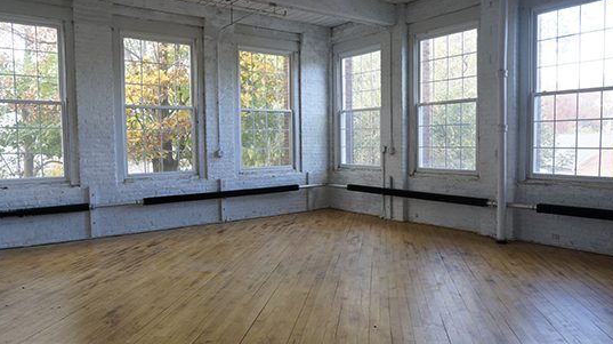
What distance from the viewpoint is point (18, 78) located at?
5.86m

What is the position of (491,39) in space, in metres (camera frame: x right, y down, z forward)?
(2.37, -1.70, 5.90)

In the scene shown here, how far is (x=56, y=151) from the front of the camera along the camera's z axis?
241 inches

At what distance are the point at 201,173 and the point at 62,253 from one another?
228 cm

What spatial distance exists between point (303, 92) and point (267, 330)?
5.59 metres

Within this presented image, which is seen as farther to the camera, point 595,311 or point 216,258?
point 216,258

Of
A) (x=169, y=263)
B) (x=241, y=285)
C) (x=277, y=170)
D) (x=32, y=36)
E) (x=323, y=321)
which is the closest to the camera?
(x=323, y=321)

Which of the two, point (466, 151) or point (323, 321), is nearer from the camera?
point (323, 321)

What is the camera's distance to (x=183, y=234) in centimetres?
648

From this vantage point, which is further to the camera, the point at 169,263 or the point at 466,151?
the point at 466,151

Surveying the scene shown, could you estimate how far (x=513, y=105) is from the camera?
18.6 feet

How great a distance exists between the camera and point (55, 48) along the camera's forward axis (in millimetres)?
6043

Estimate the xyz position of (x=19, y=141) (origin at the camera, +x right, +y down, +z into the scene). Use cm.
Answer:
(-354, -38, 587)

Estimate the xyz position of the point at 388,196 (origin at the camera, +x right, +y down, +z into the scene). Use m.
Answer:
(1.32, 0.39, 7.44)

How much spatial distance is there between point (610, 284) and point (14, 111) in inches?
265

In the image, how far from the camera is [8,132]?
5.81 metres

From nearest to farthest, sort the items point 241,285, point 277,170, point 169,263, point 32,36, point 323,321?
1. point 323,321
2. point 241,285
3. point 169,263
4. point 32,36
5. point 277,170

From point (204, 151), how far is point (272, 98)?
61.5 inches

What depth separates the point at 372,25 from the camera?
753 cm

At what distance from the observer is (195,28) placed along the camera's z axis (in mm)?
7034

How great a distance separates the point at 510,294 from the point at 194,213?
4771mm

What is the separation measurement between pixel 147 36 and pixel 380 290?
489 centimetres

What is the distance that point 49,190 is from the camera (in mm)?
5998
